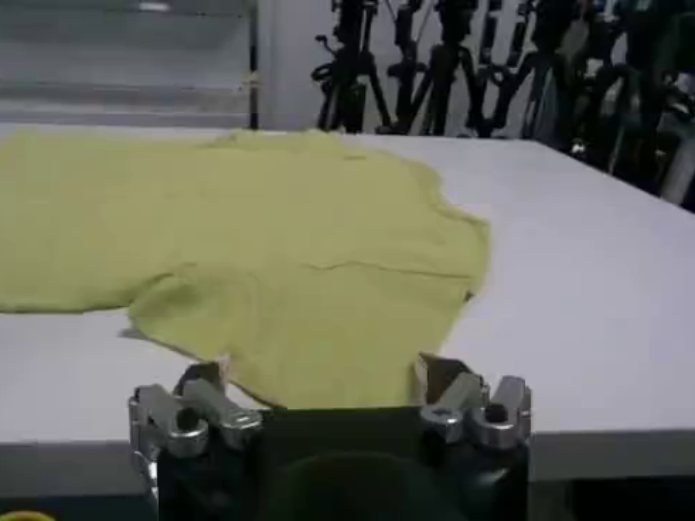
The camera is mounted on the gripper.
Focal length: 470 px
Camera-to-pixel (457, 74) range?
1348 mm.
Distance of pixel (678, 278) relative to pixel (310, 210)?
287 mm.
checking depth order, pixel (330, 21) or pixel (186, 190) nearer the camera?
Pixel (186, 190).
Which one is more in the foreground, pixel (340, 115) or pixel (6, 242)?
Pixel (6, 242).
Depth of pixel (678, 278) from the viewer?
355 mm.
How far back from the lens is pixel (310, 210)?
418 mm.
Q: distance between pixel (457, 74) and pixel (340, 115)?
391 mm.
